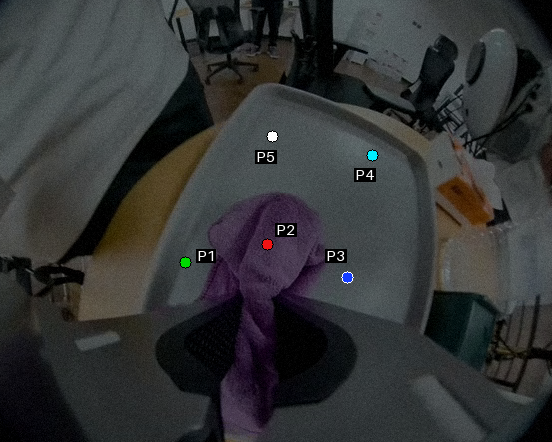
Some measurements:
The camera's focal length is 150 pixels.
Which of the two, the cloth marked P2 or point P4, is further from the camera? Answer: Point P4.
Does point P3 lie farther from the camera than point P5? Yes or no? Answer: No.
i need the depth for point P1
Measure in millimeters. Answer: 113 mm.
